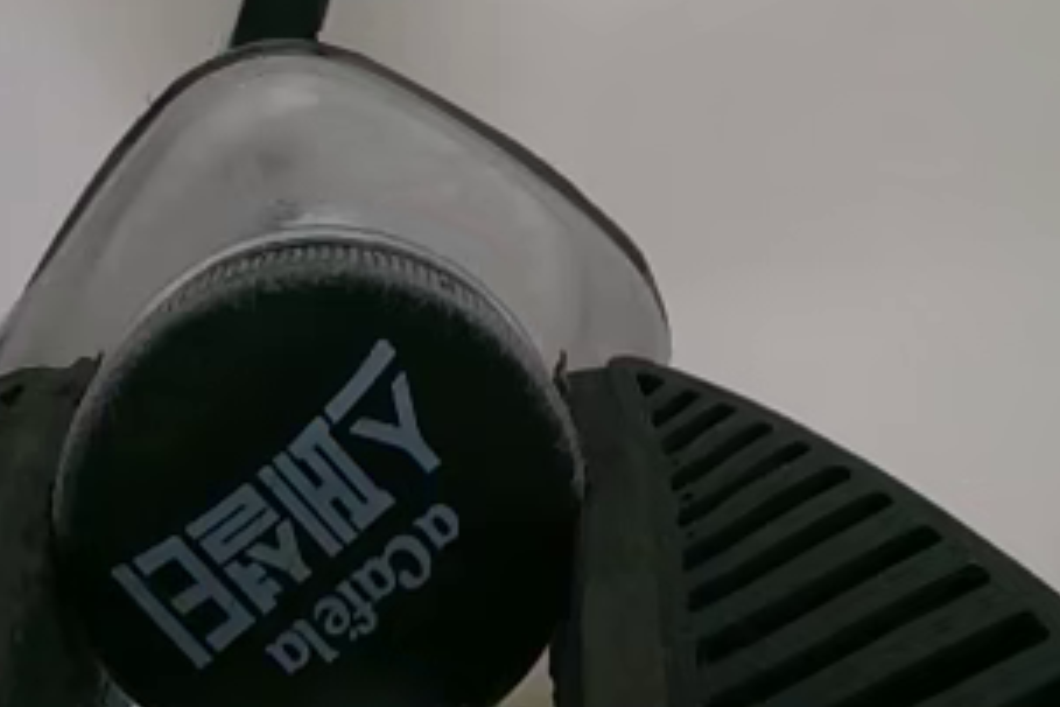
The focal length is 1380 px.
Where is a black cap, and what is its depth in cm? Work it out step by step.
Position in the image: (316, 484)
Edge pixels: (57, 505), (575, 505)
Apparent size = 575 - 57 = 518 px
True size: about 3.7 cm
Depth = focal length * true size / apparent size = 1380 * 3.7 / 518 = 9.9 cm
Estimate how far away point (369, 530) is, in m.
0.098
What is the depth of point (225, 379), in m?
0.096
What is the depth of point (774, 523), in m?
0.094
